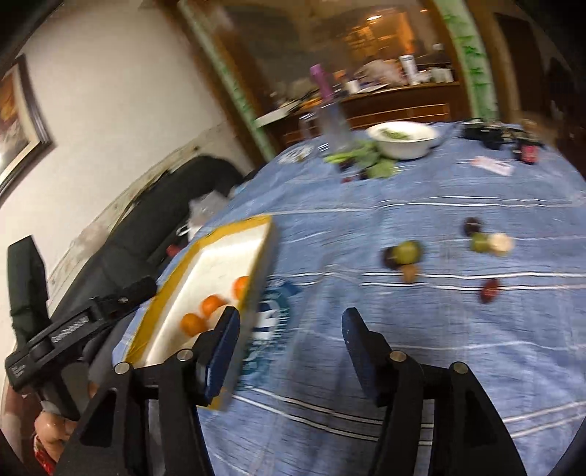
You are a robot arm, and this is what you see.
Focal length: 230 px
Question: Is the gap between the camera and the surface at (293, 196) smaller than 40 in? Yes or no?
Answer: Yes

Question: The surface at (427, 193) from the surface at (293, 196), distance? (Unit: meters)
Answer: Looks like 0.261 m.

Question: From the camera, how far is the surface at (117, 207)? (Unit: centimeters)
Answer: Approximately 100.0 cm.

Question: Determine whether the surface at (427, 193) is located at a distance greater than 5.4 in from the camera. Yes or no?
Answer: Yes

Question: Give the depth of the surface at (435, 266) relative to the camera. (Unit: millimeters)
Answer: 205 mm, roughly.

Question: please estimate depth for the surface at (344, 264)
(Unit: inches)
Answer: Depth: 10.2 in.

